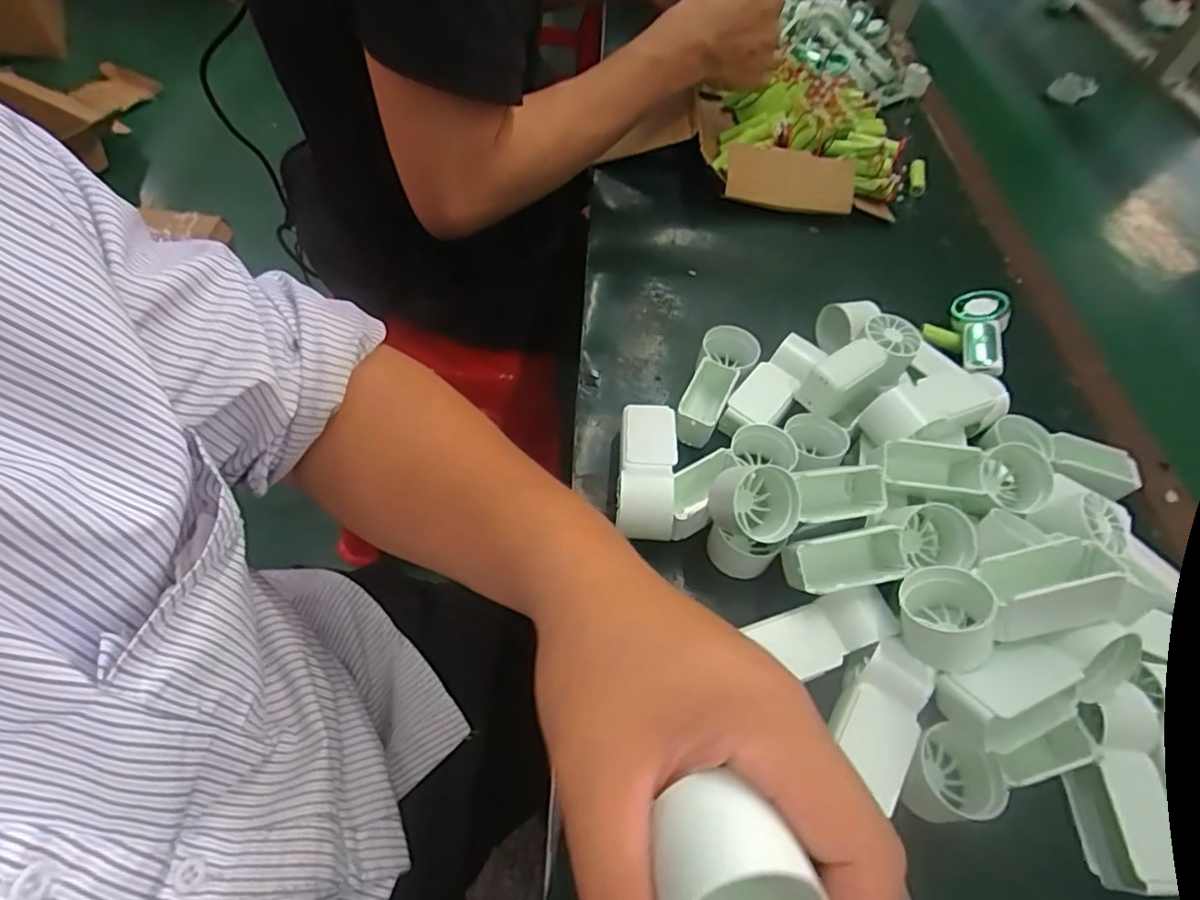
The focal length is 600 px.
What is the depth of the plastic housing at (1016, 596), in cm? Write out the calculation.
Opposite edges: (901, 630), (1128, 578)
Actual span ≈ 11.1 cm
Span in the image = sqrt((1128 - 901)^2 + (630 - 578)^2) = 233 px
Distance = focal length * actual span / span in the image = 600 * 11.1 / 233 = 28.6 cm
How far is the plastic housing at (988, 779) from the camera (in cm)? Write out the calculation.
Opposite edges: (909, 765), (1092, 760)
Actual span ≈ 9.0 cm
Span in the image = sqrt((1092 - 909)^2 + (765 - 760)^2) = 183 px
Distance = focal length * actual span / span in the image = 600 * 9.0 / 183 = 29.5 cm
